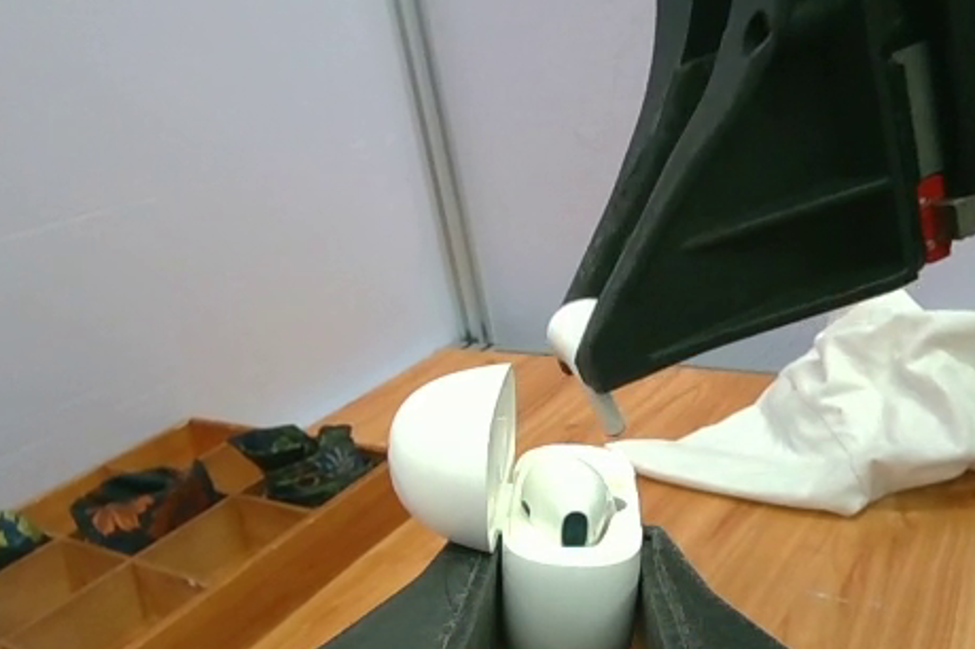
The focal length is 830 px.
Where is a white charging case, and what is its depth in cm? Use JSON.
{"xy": [569, 599], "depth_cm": 11.1}
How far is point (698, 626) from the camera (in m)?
0.094
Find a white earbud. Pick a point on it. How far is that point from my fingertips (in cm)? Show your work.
Where the fingertips would meet: at (570, 535), depth ≈ 14.9 cm
White earbud: at (569, 503), depth ≈ 12.3 cm
Forward = object depth − fingertip depth = 12.3 − 14.9 = -2.6 cm
Right of the fingertips ≈ 0.0 cm
Down from the fingertips ≈ -0.8 cm
Straight-line distance = √(forward² + right² + down²) = √((-2.6)² + 0.0² + (-0.8)²) = 2.7 cm
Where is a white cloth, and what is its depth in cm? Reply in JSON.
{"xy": [908, 397], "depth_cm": 55.7}
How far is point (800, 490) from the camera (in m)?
0.545
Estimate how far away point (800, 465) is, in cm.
57.4
